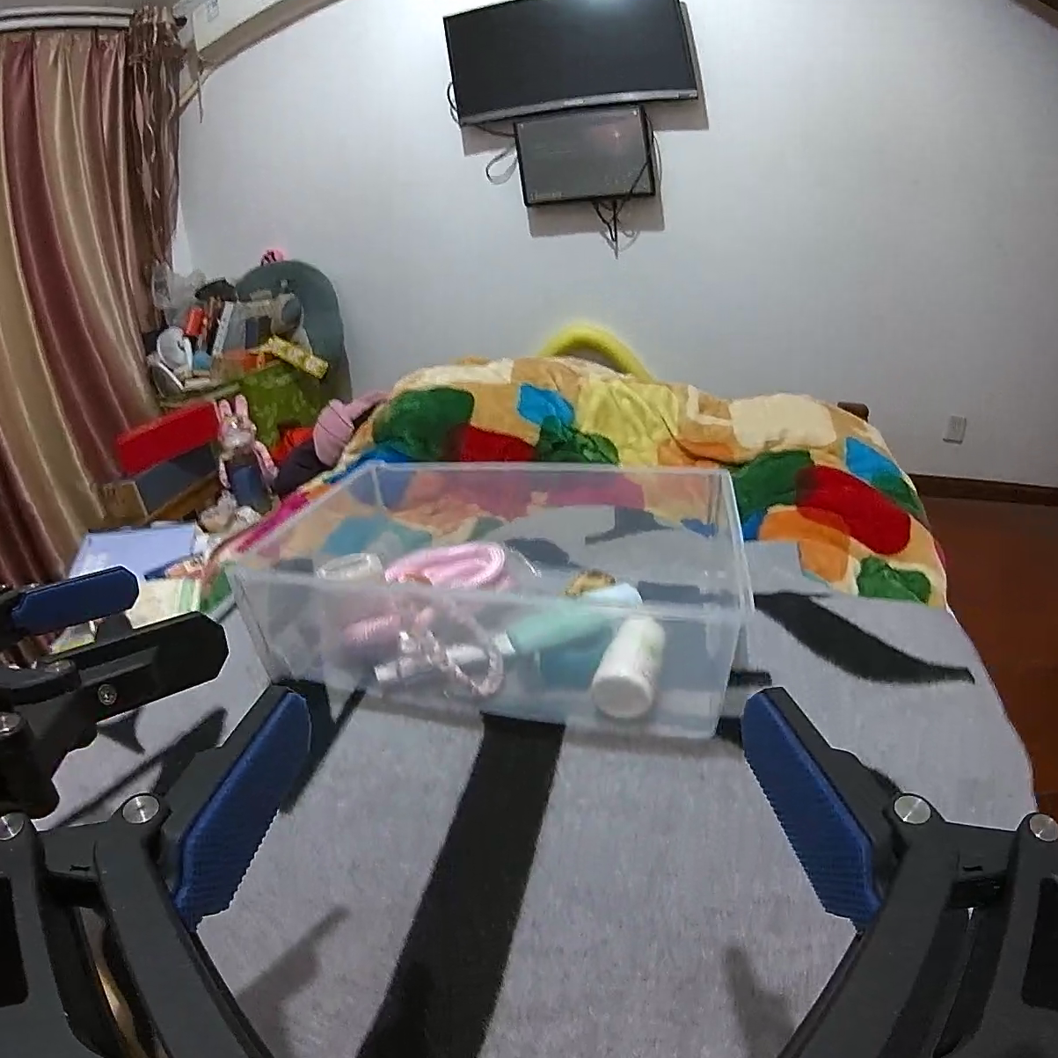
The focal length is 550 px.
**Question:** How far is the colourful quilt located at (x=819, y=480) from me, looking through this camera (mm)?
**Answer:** 621 mm.

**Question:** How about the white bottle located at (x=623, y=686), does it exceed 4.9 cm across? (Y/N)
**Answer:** N.

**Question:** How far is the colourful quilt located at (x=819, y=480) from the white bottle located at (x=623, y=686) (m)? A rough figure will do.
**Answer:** 0.54 m.

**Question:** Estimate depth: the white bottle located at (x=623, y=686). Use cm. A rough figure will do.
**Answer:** 23 cm.

